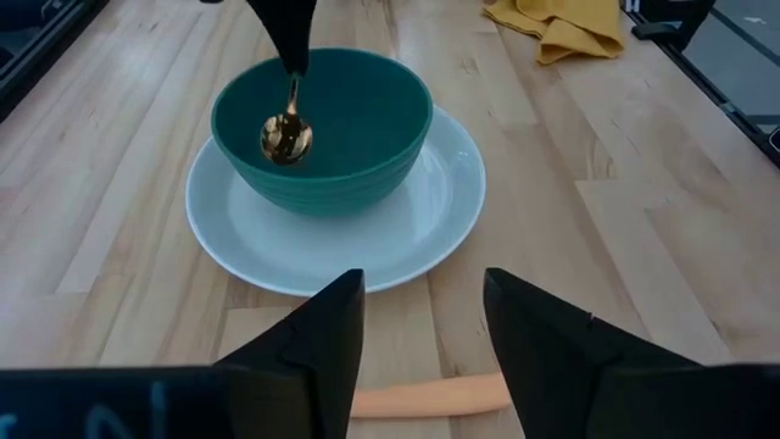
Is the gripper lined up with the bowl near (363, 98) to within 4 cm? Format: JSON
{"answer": false}
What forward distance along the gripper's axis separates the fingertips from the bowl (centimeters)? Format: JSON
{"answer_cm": 24.0}
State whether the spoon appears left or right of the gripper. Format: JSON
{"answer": "left"}
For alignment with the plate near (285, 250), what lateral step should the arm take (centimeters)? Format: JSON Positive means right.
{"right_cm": -8.7}
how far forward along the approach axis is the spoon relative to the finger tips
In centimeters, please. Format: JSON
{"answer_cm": 16.9}
